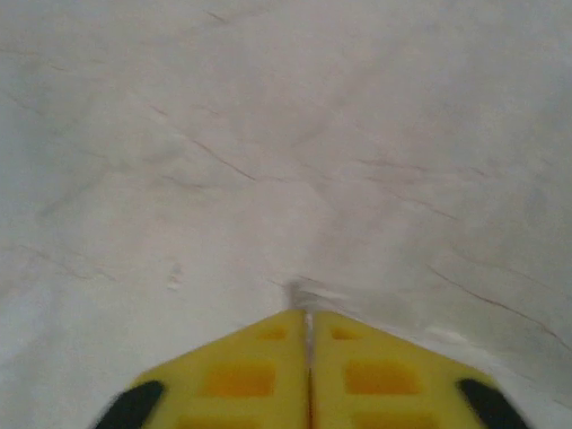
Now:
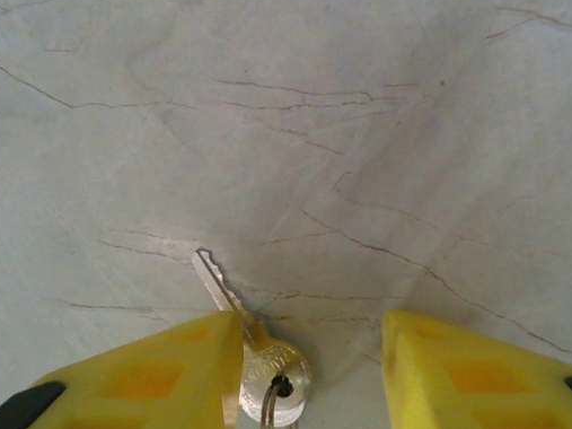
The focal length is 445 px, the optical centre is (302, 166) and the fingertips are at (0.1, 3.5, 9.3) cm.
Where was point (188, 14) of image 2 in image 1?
[338, 113]
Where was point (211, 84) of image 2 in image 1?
[353, 163]
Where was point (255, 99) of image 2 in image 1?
[387, 175]
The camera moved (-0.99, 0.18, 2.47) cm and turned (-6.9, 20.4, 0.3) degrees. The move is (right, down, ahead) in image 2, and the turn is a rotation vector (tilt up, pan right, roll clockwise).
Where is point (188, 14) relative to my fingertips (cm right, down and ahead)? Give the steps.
Match in image 1: (338, 113)
Lens distortion: small
Corrected for the turn = (338, 113) rotated by (6.9, -20.4, -0.3) degrees = (175, 54)
Disparity in y = 54 - 14 = 40 px
Pixels from centre = 54 - 166 = -112 px
Depth = (focal length * move down - pixels from centre * move ahead) / disparity = (445 * 0.18 - (-112) * 2.47) / 40 = (80.1 - (-276.64)) / 40 = 356.74 / 40 = 8.9 cm
Right of the camera = (x - centre x) * depth / focal length = (188 - 302) * 8.9 / 445 = -2.3 cm
Down from the camera = (y - centre y) * depth / focal length = (14 - 166) * 8.9 / 445 = -3.0 cm
From the fingertips = (right, down, depth) - fingertips = (-2.3, -3.0, 8.9) - (0.1, 3.5, 9.3) = (-2.4, -6.5, -0.4) cm
Between the fingers? no
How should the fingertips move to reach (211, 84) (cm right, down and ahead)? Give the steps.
Match in image 1: (353, 163)
Lens distortion: small
Corrected for the turn = (353, 163) rotated by (6.9, -20.4, -0.3) degrees = (192, 108)
Disparity in y = 108 - 84 = 24 px
Pixels from centre = 108 - 166 = -58 px
Depth = (focal length * move down - pixels from centre * move ahead) / disparity = (445 * 0.18 - (-58) * 2.47) / 24 = (80.1 - (-143.26)) / 24 = 223.36 / 24 = 9.3 cm
Right of the camera = (x - centre x) * depth / focal length = (211 - 302) * 9.3 / 445 = -1.9 cm
Down from the camera = (y - centre y) * depth / focal length = (84 - 166) * 9.3 / 445 = -1.7 cm
From the fingertips = (right, down, depth) - fingertips = (-1.9, -1.7, 9.3) - (0.1, 3.5, 9.3) = (-2.0, -5.2, 0.0) cm
Between the fingers? no
